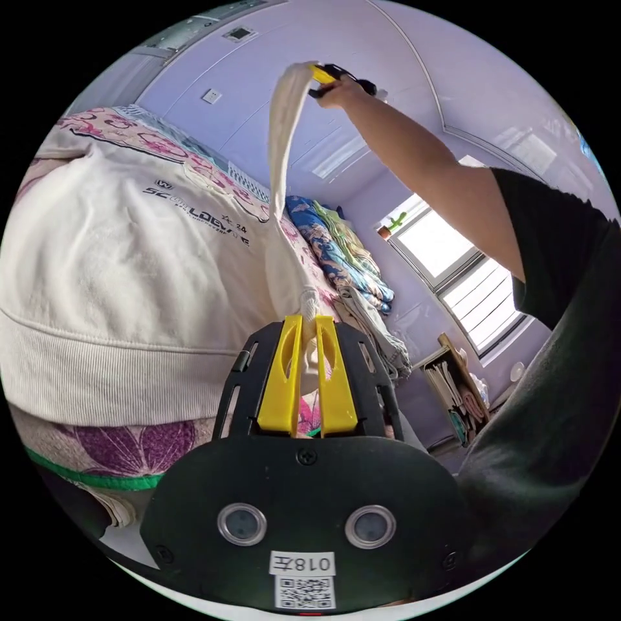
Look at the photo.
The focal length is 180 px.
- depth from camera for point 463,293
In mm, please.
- Roughly 1435 mm.
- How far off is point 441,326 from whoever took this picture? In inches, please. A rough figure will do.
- 50 in from the camera.
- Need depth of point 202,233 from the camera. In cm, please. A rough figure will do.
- Estimated at 31 cm.
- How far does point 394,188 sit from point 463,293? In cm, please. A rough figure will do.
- I get 139 cm.
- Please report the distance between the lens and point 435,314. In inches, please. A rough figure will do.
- 52 in or so.
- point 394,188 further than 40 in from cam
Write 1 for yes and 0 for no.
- 1
